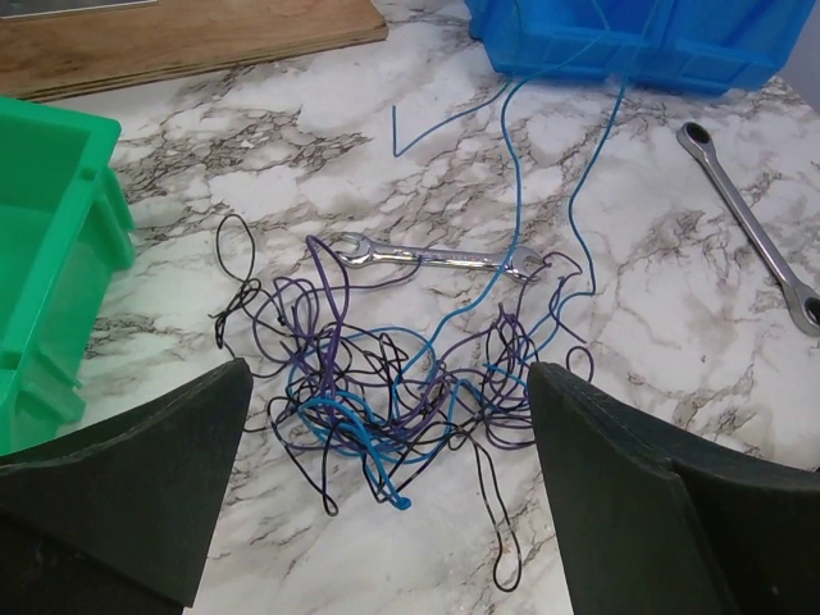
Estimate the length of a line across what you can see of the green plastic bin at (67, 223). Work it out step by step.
Actual size ≈ 14.3 cm
Opposite edges: (67, 112), (67, 423)
Size in the image = 423 - 112 = 311 px
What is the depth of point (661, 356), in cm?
36.6
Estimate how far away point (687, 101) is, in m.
0.526
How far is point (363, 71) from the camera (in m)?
0.413
